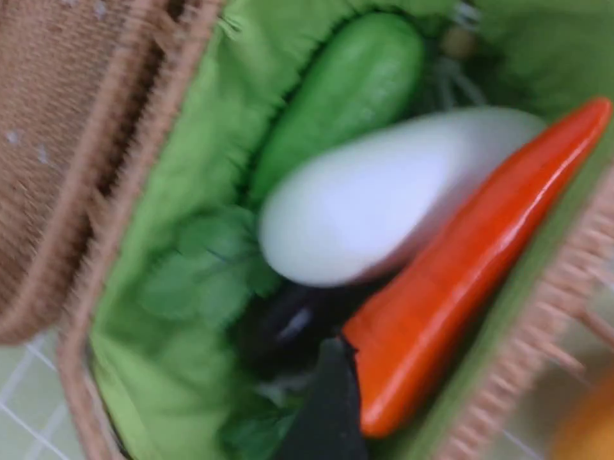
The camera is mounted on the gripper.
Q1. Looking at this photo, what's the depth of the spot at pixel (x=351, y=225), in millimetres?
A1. ~214 mm

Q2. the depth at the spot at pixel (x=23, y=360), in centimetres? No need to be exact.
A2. ~37 cm

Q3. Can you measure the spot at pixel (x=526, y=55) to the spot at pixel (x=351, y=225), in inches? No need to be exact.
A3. ~4 in

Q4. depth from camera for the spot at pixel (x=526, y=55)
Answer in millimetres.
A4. ~229 mm

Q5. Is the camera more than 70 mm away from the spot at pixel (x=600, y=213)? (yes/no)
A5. yes

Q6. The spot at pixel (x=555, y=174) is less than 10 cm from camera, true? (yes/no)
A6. no

